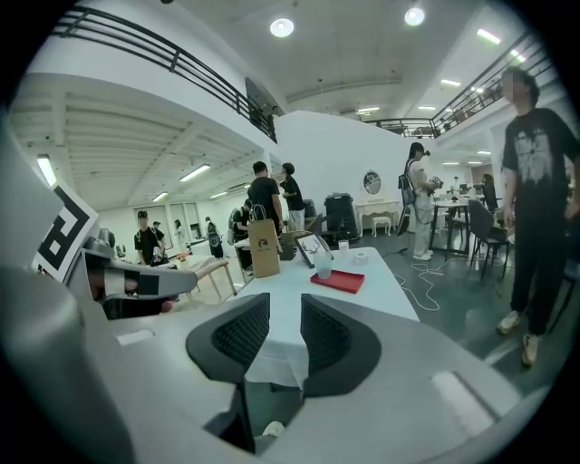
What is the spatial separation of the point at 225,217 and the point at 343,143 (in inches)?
184.16

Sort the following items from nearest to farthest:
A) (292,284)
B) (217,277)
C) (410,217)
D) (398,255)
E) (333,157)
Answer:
1. (292,284)
2. (410,217)
3. (398,255)
4. (217,277)
5. (333,157)

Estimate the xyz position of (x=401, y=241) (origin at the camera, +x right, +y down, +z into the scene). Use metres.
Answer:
(2.094, 0.231, 2.118)

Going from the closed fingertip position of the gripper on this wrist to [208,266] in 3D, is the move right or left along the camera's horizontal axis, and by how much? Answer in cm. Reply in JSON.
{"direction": "left", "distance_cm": 52.1}

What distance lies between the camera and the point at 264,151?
2812 millimetres

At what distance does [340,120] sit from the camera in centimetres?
276.9

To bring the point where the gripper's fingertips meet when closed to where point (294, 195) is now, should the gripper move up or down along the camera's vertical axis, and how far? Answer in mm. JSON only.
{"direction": "up", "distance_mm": 651}

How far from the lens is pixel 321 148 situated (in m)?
3.04

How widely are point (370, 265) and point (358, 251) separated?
17.6 centimetres

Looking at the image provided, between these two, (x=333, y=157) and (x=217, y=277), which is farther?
(x=333, y=157)

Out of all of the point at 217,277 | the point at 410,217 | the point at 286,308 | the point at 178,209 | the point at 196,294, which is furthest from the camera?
the point at 178,209

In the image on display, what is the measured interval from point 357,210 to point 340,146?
63.40 inches

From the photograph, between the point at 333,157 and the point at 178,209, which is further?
the point at 178,209

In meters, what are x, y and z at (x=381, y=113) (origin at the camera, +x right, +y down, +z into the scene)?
(3.333, -4.177, 3.514)

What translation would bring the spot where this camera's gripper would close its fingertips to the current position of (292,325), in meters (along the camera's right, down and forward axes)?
(0.016, 0.217, 0.230)

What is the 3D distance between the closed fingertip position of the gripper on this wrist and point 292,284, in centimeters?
48.7

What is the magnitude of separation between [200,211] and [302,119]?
5.04m

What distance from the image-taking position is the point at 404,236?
229.8 cm

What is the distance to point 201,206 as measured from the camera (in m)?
5.11

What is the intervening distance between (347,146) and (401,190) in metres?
2.01

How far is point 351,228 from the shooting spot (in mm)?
2554

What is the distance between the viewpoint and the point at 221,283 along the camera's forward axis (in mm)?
2410

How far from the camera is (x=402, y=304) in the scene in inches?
11.71

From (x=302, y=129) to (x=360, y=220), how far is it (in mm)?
2731

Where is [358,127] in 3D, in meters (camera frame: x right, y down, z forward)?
(1.692, -2.479, 2.678)

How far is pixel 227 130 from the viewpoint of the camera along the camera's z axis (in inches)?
71.81
